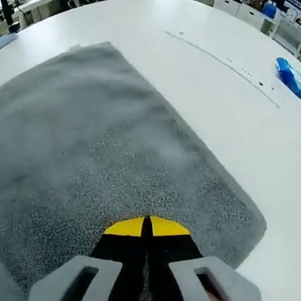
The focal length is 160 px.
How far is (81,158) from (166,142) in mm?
79

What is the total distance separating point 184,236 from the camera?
0.265 ft

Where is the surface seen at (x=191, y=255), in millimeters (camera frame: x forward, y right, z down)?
(65, 20, 51)

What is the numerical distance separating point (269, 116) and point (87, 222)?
0.268 meters

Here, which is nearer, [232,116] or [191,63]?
[232,116]

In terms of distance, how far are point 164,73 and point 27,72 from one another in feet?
0.752

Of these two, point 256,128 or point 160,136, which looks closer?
point 160,136

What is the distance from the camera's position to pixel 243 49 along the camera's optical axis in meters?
0.305

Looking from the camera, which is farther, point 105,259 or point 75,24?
point 75,24

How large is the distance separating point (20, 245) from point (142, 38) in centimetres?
36.0

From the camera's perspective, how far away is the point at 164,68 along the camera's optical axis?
0.700 ft

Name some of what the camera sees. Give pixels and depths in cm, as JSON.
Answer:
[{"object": "white tabletop", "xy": [211, 65], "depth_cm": 23.3}]

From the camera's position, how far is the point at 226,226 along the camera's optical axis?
0.118 meters

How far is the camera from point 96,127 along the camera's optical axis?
15.3 centimetres

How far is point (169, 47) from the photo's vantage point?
24.8cm

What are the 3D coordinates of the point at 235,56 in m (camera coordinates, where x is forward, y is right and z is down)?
(0.271, 0.183, -0.199)

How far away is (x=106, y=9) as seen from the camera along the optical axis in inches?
14.59

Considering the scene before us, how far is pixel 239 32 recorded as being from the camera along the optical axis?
386 millimetres
